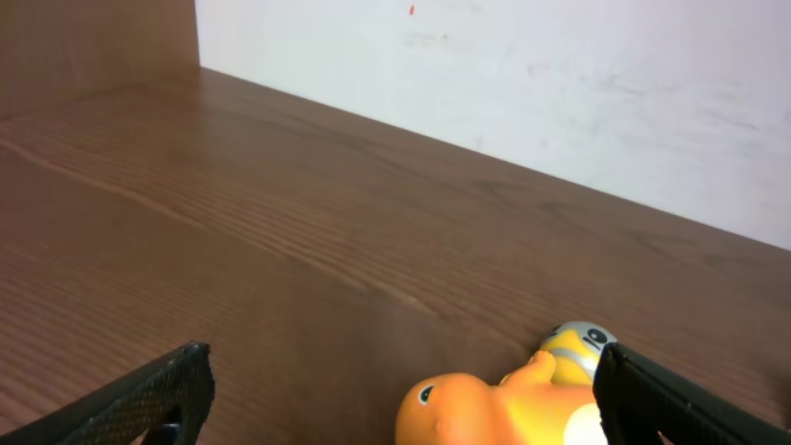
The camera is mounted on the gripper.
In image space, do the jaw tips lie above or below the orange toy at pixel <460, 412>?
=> In the 2D image, the jaw tips are above the orange toy at pixel <460, 412>.
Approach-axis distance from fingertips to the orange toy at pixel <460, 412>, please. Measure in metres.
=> The orange toy at pixel <460, 412> is 0.065 metres ahead.
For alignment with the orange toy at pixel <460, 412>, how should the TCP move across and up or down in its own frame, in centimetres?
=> To center the orange toy at pixel <460, 412> on the tool axis, the gripper moves 3.1 centimetres to the right and 9.7 centimetres down.
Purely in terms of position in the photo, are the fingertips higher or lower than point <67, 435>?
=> The fingertips are higher in the photo.
